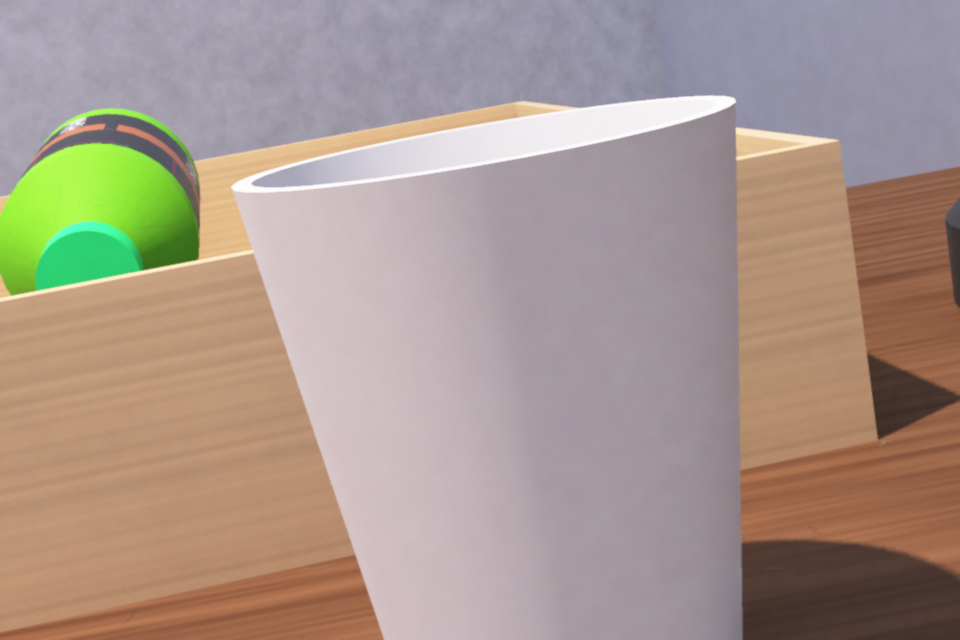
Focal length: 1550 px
line length the bottle seen at 101,204 to the surface at 370,369 (centimetres) = 26.2
line length the surface at 636,362 to the surface at 493,537 (centimetres) = 3.4
line length the surface at 525,262 to the surface at 202,496 (centimetres) = 16.6
line length the surface at 161,109 to the surface at 774,532 (centimetres) = 348.3
farther target (the bottle seen at 101,204, the surface at 525,262) = bottle seen at 101,204
depth to the surface at 370,369 (centimetres) = 22.8
the surface at 161,109 depth (from camera) (centimetres) = 367.5
